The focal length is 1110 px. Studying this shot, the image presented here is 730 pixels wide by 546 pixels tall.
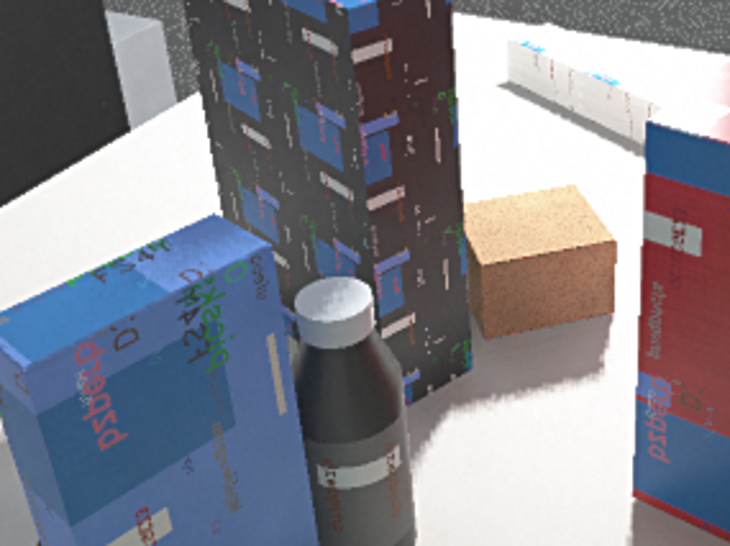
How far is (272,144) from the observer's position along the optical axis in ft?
1.87

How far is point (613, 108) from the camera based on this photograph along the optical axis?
81.7 centimetres

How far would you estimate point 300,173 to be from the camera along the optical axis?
1.828 feet

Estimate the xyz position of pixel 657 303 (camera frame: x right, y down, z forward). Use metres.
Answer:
(0.120, 0.013, 0.447)

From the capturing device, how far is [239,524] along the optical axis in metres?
0.45

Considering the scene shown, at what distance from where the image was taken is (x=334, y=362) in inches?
17.44

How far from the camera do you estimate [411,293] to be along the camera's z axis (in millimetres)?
554

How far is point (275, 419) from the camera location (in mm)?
437

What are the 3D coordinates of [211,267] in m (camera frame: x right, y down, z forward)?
(-0.051, -0.002, 0.392)

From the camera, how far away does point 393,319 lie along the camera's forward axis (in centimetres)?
55.4

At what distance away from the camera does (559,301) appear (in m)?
0.62
